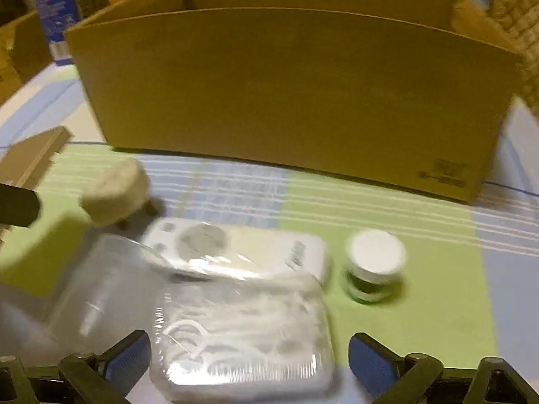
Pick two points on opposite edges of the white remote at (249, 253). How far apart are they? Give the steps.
Real size ≈ 11.7 cm
Opposite edges: (141, 240), (327, 263)
Size in pixels = √((327 − 141)² + (263 − 240)²) = 187 px
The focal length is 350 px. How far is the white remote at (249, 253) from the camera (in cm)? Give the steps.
Depth = focal length × real size ÷ size in pixels = 350 × 11.7 ÷ 187 = 21.9 cm
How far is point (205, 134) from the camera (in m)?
0.263
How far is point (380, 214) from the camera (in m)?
0.233
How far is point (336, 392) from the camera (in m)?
0.162
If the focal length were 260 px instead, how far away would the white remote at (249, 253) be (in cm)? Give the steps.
Depth = focal length × real size ÷ size in pixels = 260 × 11.7 ÷ 187 = 16.3 cm
